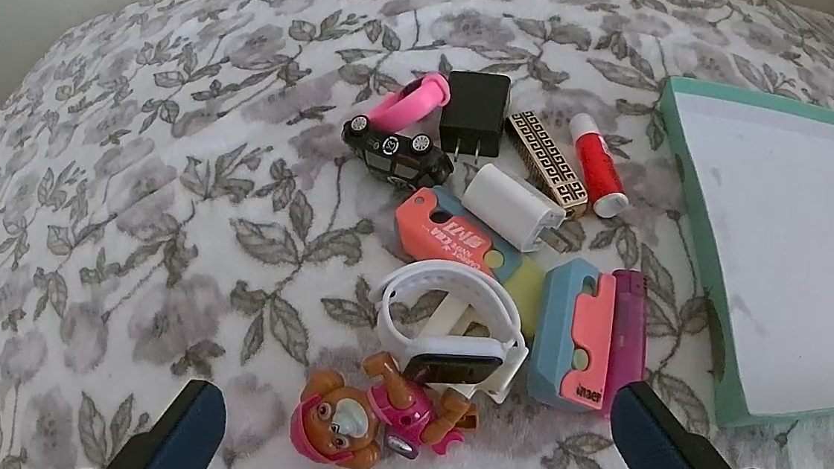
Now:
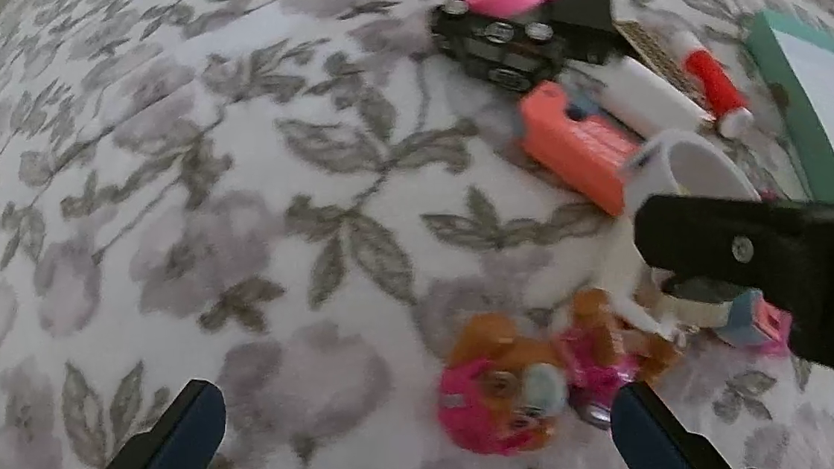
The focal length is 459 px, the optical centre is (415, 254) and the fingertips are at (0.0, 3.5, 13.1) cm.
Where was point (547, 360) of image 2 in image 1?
[353, 398]
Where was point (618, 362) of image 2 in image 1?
[410, 405]
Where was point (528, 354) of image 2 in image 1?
[343, 394]
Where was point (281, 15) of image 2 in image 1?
[243, 121]
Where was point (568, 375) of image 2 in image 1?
[373, 411]
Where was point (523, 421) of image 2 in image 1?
[339, 443]
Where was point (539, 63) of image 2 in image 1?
[419, 172]
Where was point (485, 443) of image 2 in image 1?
[321, 458]
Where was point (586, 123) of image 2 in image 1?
[447, 224]
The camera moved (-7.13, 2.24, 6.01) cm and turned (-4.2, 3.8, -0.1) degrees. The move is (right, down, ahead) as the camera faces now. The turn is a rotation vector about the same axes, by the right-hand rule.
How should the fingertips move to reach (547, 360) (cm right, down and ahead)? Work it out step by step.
In image 1: (353, 398)
Lens distortion: small
Without the rotation = (353, 398) rotated by (4.2, -3.8, 0.1) degrees = (323, 363)
Shift in x = 323 - 547 = -224 px
Pixels from centre = 323 - 415 = -92 px
Depth = (focal length × move right - pixels from centre × move ahead) / shift = (459 × (-7.13) - (-92) × 6.01) / (-224) = (-3272.67 - (-552.92)) / (-224) = -2719.75 / (-224) = 12.1 cm
Right of the camera ≈ 3.7 cm
Down from the camera ≈ 2.9 cm
From the fingertips = (right, down, depth) - fingertips = (3.7, 2.9, 12.1) - (0.0, 3.5, 13.1) = (3.7, -0.6, -1.0) cm
If I closed now, would that point be between the fingertips? maybe
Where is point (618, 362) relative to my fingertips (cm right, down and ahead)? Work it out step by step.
In image 1: (410, 405)
Lens distortion: too large to triangulate
Depth ≈ 12.6 cm
Right of the camera ≈ 6.1 cm
Down from the camera ≈ 3.2 cm
From the fingertips = (right, down, depth) - fingertips = (6.1, 3.2, 12.6) - (0.0, 3.5, 13.1) = (6.1, -0.3, -0.5) cm
If I closed now, would that point be between the fingertips? no
